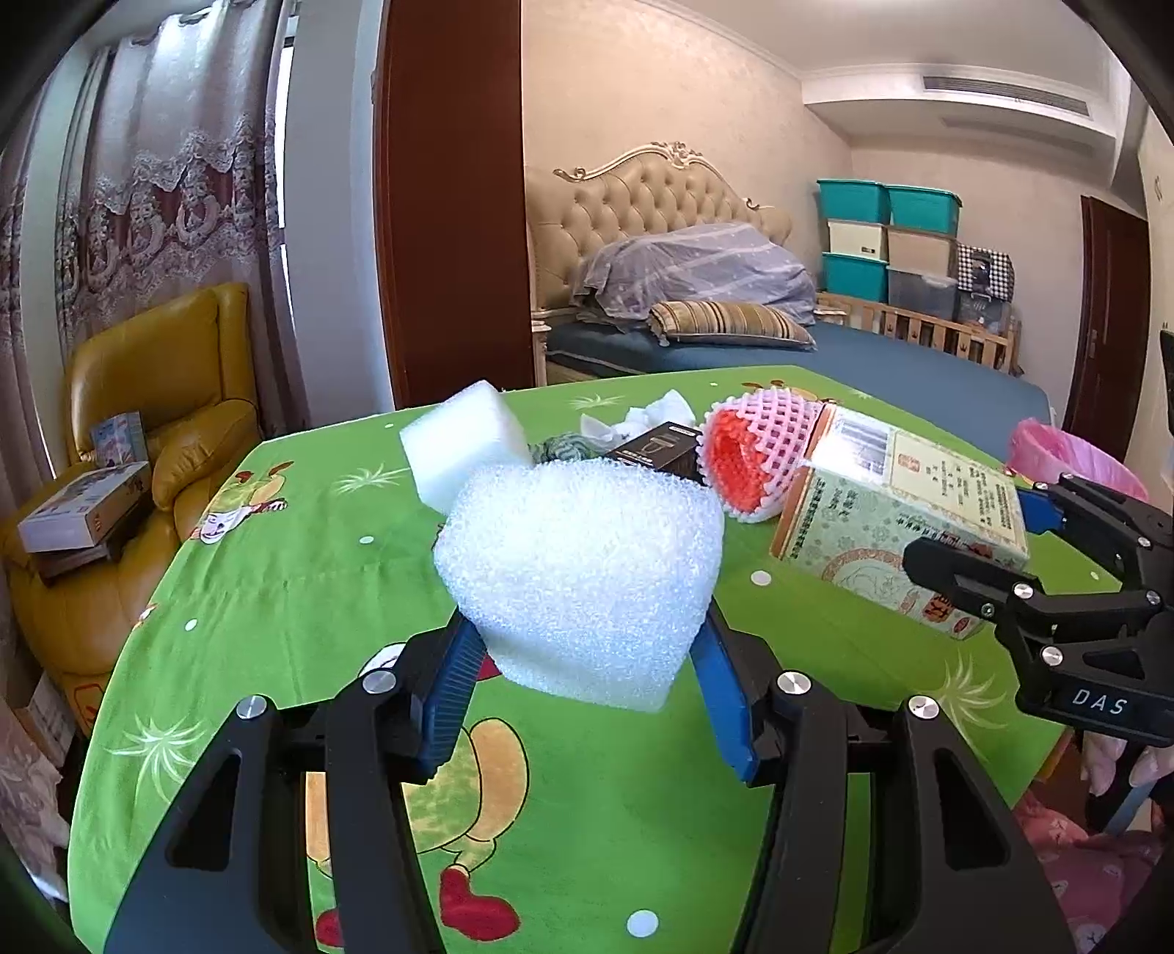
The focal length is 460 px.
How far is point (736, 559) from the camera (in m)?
0.254
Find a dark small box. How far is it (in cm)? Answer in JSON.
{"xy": [666, 448], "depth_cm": 29.0}
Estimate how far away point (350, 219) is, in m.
1.118
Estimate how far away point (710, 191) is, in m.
2.187
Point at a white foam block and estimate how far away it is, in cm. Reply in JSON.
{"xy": [585, 568], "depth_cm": 7.8}
